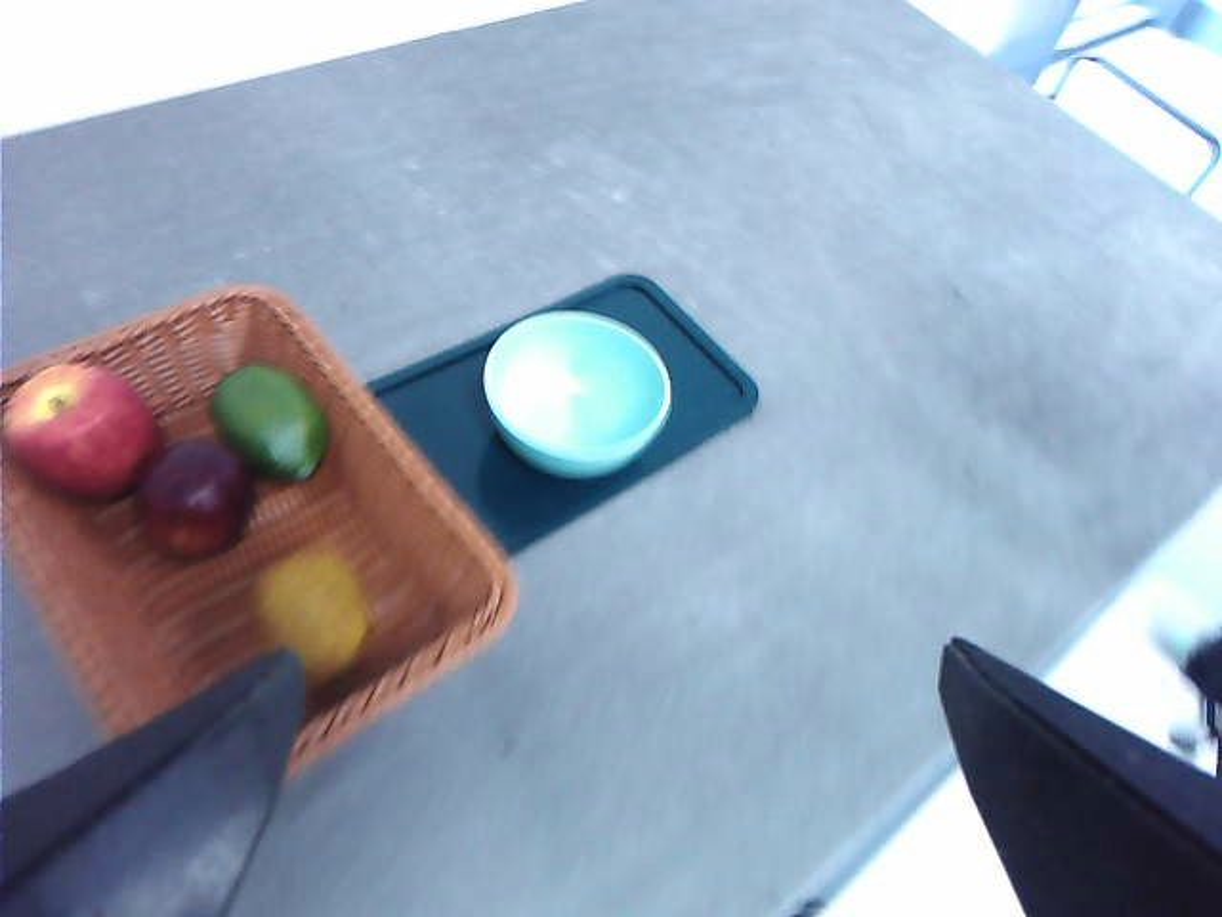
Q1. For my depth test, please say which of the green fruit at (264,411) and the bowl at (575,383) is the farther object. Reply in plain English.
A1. Looks like the bowl.

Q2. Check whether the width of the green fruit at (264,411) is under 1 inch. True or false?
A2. False

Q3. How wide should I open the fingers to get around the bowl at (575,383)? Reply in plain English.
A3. 4.8 inches wide.

